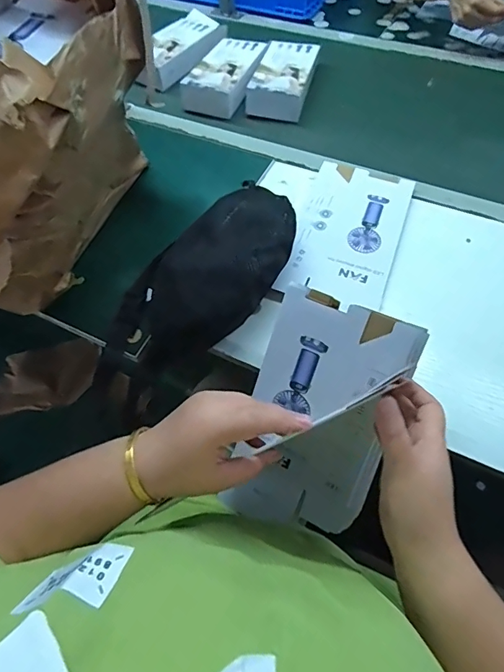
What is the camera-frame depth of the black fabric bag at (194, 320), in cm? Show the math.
Edge pixels: (95, 389), (288, 199)
Actual span across the view ~ 34.0 cm
Span in pixels = sqrt((288 - 95)**2 + (389 - 199)**2) = 271 px
Focal length ~ 440 px
Distance from the camera = focal length * actual span / span in pixels = 440 * 34.0 / 271 = 55.2 cm
